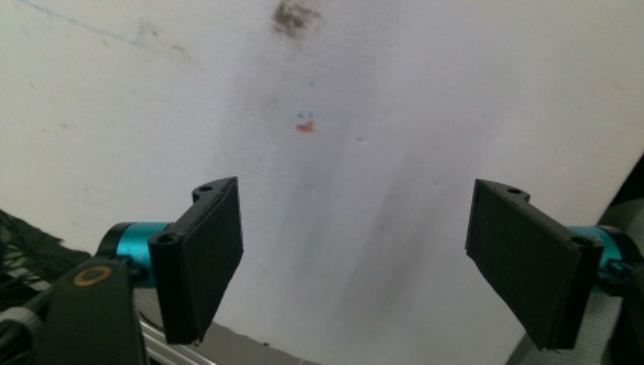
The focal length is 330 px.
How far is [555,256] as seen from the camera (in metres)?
0.070

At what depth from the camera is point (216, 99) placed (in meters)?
0.176

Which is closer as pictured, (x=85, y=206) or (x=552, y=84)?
(x=552, y=84)

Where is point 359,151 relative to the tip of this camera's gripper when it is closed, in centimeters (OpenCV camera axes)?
(0.9, -2.3, 5.3)

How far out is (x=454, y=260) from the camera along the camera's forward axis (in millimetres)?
167

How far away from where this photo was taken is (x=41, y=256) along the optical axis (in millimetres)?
221

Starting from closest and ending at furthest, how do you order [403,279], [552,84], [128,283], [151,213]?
[128,283]
[552,84]
[403,279]
[151,213]

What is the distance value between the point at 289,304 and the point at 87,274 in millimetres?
139

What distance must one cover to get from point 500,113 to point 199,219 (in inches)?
5.43

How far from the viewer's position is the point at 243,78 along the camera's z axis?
0.171 m

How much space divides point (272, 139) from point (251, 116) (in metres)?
0.016

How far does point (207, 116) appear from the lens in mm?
179

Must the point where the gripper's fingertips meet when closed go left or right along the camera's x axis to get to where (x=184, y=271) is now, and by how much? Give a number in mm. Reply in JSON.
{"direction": "left", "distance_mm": 38}

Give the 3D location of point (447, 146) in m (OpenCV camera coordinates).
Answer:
(0.060, -0.017, 0.157)

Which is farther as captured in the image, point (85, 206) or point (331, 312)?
point (85, 206)

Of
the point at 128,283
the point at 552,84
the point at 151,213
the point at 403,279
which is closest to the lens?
the point at 128,283

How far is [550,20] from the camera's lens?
0.456 feet

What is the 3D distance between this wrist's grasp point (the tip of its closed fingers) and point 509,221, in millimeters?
48

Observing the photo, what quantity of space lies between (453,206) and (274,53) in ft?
0.384

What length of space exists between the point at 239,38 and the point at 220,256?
12.3 centimetres

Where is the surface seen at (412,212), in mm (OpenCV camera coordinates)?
(46, 15, 167)

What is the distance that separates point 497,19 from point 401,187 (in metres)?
0.086

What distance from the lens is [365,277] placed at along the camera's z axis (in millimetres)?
178

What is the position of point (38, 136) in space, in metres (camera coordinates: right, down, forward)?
(-0.178, -0.029, 0.206)

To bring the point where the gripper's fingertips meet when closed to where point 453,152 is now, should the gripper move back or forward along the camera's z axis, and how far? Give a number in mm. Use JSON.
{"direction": "forward", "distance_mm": 44}

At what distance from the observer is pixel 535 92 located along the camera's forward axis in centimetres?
14.5

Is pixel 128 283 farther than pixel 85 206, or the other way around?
pixel 85 206
